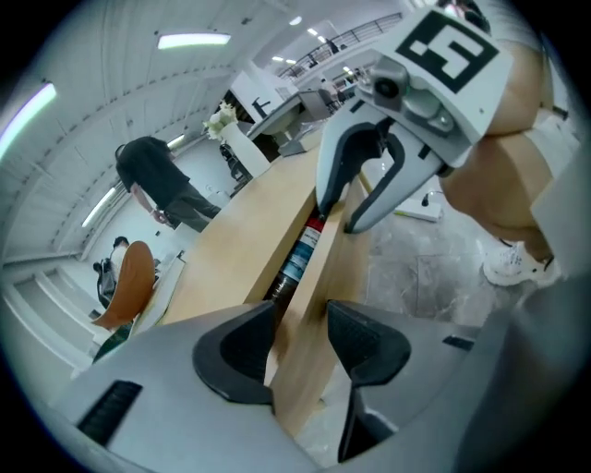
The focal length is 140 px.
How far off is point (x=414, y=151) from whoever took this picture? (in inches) Around 3.1 in.
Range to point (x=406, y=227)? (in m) Close to 0.530 m.
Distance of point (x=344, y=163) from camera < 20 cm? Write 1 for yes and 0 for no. 1
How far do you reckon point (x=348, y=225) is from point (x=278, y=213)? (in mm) Approximately 86 mm.
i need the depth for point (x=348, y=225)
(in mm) Looks like 126 mm.
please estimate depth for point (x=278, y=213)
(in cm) 17.0 cm or so.
